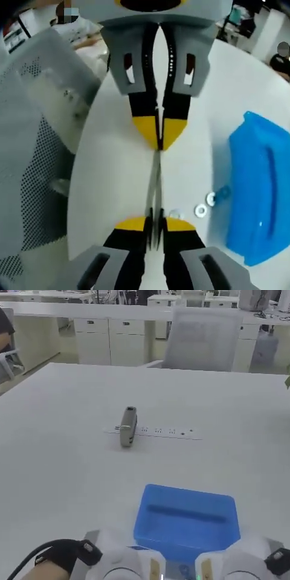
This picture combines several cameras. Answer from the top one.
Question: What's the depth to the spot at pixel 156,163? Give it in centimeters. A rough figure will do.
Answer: 14 centimeters

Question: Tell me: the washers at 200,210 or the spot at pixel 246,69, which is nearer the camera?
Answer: the washers at 200,210

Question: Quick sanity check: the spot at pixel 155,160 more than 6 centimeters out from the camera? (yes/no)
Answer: yes

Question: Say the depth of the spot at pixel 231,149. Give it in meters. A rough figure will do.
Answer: 0.14 meters

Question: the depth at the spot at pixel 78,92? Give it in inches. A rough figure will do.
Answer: 7 inches

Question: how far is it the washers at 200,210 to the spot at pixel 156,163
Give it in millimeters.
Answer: 75 millimeters

